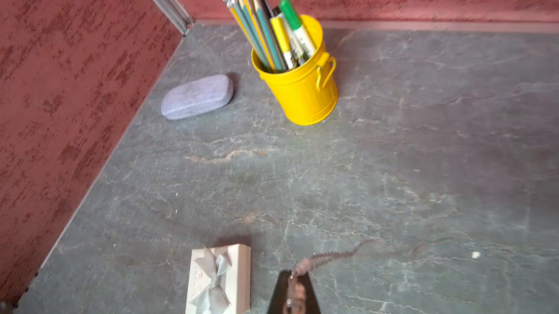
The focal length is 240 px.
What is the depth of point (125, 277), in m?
0.391
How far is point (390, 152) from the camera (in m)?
0.315
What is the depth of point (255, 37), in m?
0.293
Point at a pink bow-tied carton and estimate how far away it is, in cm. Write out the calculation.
Pixel: (218, 288)
Opposite edges: (188, 280), (250, 281)
Size in pixels = √((250 − 188)² + (281 − 280)²) = 62 px
Actual size ≈ 8.0 cm
Depth = focal length × actual size ÷ size in pixels = 240 × 8.0 ÷ 62 = 31.0 cm
